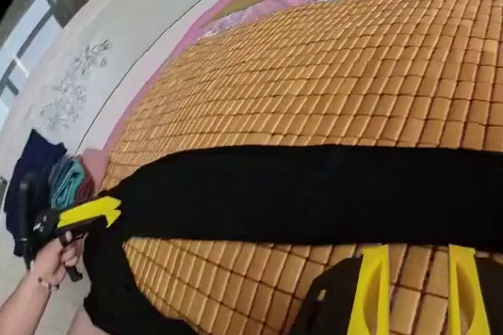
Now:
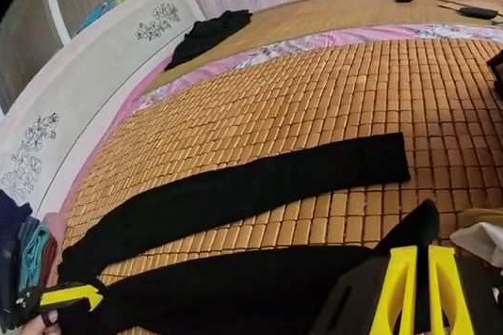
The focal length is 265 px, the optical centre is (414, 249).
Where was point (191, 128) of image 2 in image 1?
[249, 72]
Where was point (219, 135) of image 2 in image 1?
[280, 90]
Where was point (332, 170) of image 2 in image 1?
[438, 203]
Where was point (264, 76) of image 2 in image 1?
[351, 15]
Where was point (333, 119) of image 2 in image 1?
[447, 101]
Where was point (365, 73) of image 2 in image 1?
[495, 38]
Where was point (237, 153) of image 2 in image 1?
[299, 124]
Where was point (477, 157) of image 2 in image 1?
out of view
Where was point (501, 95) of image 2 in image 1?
out of view
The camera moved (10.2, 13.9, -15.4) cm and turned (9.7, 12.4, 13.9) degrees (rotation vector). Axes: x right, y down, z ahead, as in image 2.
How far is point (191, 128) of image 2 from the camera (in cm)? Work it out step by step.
Match in image 1: (249, 72)
Lens distortion: too large to triangulate
Depth: about 56.6 cm
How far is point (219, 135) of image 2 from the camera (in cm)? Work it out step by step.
Match in image 1: (280, 90)
Lens distortion: too large to triangulate
Depth: about 53.1 cm
